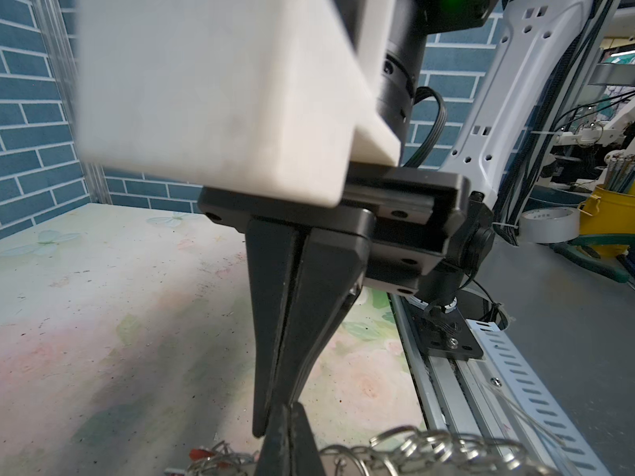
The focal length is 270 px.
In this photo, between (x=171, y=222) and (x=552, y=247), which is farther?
(x=552, y=247)

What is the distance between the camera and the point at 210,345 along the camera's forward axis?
0.291 meters

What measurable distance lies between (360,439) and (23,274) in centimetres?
52.2

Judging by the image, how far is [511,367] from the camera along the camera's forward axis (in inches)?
12.74

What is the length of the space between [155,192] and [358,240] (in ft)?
2.479

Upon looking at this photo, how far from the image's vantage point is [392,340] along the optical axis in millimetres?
340

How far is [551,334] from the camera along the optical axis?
38.5cm

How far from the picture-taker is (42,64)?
1.748 ft

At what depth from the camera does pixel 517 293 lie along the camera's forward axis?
1.523 feet

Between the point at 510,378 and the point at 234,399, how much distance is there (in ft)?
0.982

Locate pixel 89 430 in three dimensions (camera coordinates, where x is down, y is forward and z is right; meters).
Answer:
(0.153, 0.194, -0.194)

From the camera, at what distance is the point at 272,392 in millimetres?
85

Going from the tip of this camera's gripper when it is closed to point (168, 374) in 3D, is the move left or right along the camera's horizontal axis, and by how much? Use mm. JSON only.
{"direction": "left", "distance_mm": 143}

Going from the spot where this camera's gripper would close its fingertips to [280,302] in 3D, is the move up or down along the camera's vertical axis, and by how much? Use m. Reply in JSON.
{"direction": "up", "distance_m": 0.038}

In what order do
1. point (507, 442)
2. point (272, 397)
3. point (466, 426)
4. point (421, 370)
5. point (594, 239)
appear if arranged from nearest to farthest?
1. point (272, 397)
2. point (507, 442)
3. point (466, 426)
4. point (421, 370)
5. point (594, 239)

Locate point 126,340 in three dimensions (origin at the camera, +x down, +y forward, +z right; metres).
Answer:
(0.112, 0.279, -0.224)

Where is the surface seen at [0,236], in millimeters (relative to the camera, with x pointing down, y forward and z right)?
(-6, 454, -622)

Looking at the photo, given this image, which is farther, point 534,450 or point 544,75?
point 544,75

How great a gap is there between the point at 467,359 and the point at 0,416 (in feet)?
1.540

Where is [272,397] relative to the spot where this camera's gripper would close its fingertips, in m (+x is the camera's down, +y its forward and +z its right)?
(-0.008, -0.004, -0.003)

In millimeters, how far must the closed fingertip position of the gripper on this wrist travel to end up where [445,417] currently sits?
243

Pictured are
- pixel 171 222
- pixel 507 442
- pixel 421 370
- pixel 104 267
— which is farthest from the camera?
pixel 171 222

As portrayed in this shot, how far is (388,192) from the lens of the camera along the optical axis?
8.5cm

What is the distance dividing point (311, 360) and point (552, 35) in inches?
15.33

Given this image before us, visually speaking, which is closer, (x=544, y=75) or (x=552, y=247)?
(x=544, y=75)

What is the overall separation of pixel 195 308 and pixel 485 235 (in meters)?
0.363

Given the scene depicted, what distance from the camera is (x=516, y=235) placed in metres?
0.673
